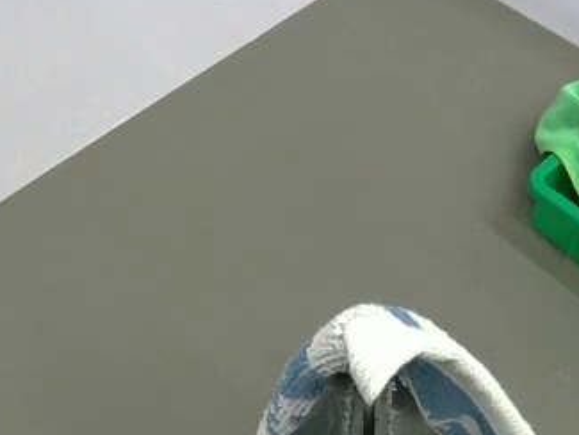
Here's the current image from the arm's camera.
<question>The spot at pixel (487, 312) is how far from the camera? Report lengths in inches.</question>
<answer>22.1</answer>
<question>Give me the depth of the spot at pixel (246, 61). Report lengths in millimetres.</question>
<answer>751</answer>
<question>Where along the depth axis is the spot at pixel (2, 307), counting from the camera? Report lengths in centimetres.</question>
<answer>58.2</answer>
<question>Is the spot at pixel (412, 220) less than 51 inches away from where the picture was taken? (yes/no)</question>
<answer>Yes</answer>
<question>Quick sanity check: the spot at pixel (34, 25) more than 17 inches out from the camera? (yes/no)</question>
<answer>Yes</answer>
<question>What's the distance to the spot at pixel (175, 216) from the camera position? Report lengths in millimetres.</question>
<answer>632</answer>
